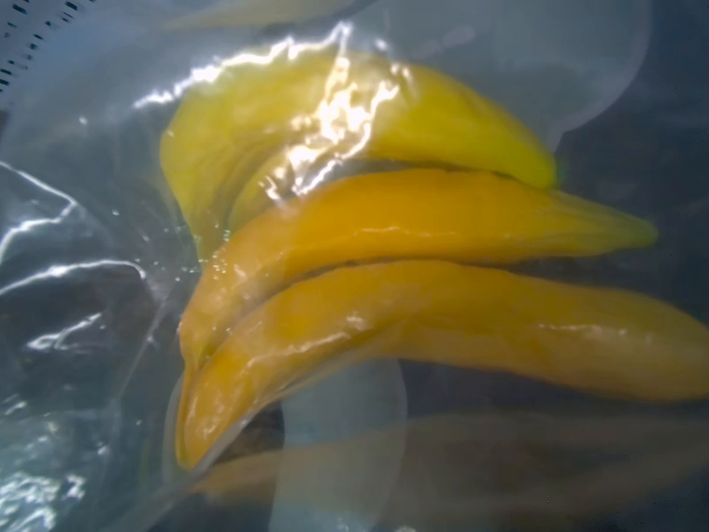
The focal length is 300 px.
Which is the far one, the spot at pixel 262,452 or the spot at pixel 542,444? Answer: the spot at pixel 542,444
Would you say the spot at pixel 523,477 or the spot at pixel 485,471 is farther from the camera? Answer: the spot at pixel 485,471
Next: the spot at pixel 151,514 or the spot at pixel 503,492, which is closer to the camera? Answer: the spot at pixel 503,492
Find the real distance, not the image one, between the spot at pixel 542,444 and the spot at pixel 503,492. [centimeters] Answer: about 3.8 cm
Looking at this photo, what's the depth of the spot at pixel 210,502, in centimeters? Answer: about 6.4 cm
